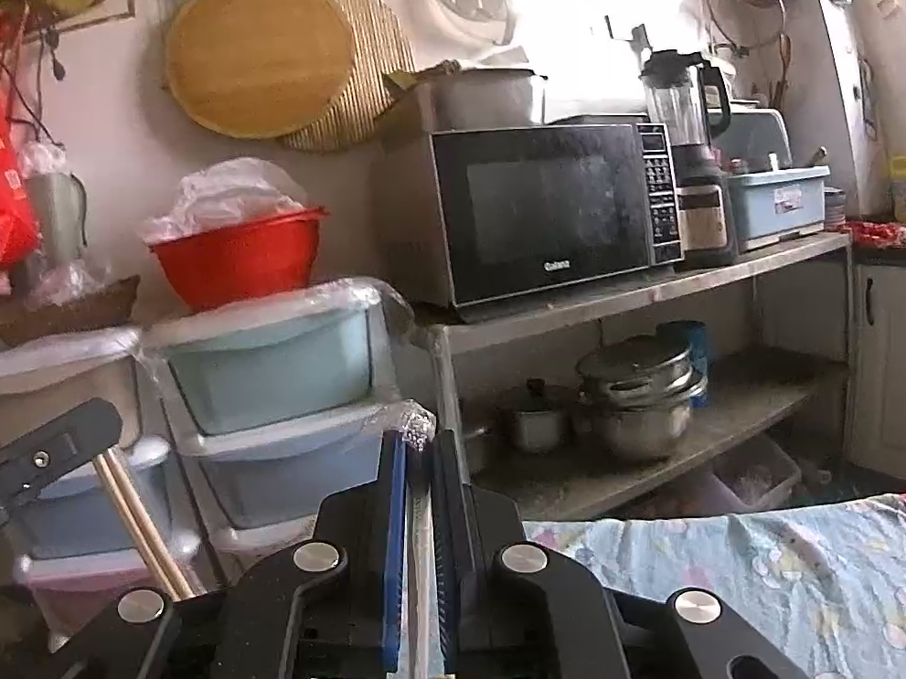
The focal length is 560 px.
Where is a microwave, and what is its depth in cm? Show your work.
Pixel: (479, 213)
Opposite edges: (518, 128), (534, 291)
Size in the image = sqrt((534 - 518)**2 + (291 - 128)**2) = 164 px
Real size ~ 25.2 cm
Depth = focal length * real size / size in the image = 560 * 25.2 / 164 = 86.0 cm
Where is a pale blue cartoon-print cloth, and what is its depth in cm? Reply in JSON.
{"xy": [850, 588], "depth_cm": 35.2}
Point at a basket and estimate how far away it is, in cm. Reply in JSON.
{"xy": [256, 259], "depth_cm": 75.7}
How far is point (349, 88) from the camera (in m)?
1.047
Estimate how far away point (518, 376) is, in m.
1.210
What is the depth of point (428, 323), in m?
0.836
